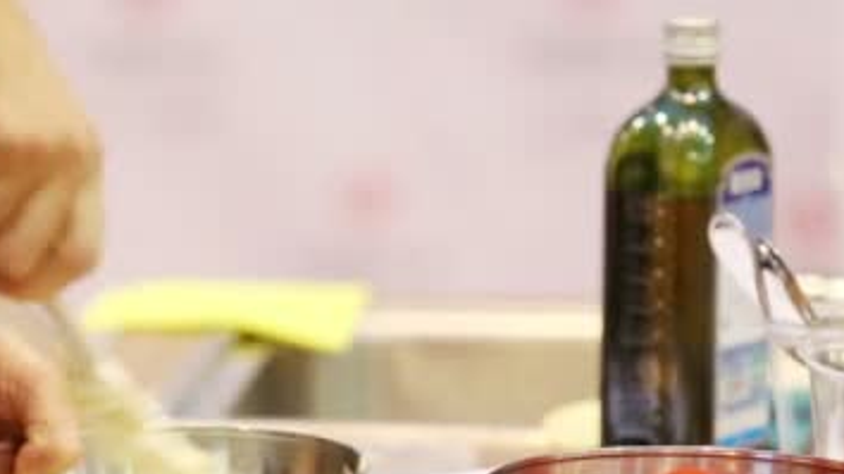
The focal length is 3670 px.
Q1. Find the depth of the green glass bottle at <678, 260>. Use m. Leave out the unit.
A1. 2.51

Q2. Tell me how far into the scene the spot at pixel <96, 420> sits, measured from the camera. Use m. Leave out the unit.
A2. 2.11

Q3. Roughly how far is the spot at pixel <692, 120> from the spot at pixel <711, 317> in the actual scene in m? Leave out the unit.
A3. 0.14

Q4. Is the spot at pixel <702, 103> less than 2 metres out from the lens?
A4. no

